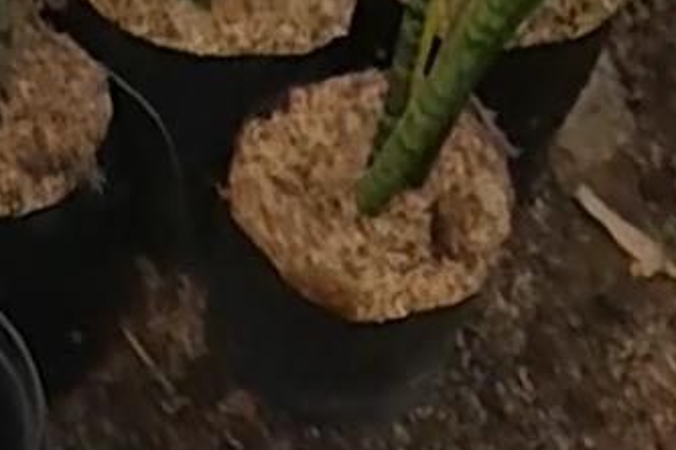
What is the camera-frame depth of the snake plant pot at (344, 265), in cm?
73.8
